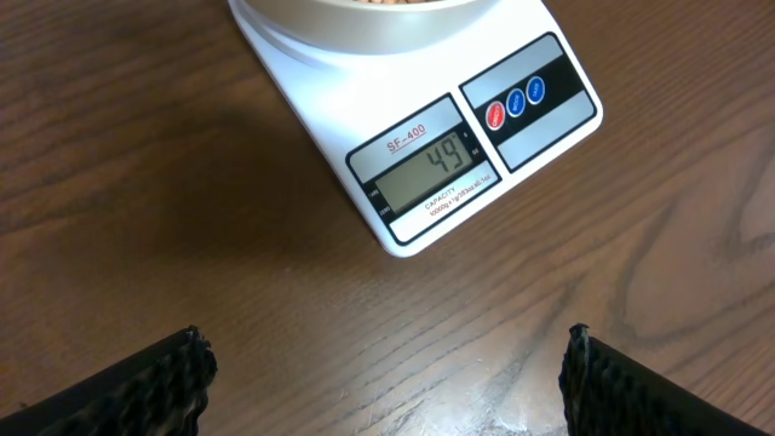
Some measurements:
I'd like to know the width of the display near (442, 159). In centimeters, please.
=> Roughly 1.9 centimeters.
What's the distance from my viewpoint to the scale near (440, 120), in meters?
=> Maybe 0.208 meters.
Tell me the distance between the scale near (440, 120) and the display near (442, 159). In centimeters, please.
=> I'd say 2.1 centimeters.
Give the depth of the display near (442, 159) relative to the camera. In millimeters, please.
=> About 207 millimeters.
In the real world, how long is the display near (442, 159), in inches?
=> around 2.0 inches
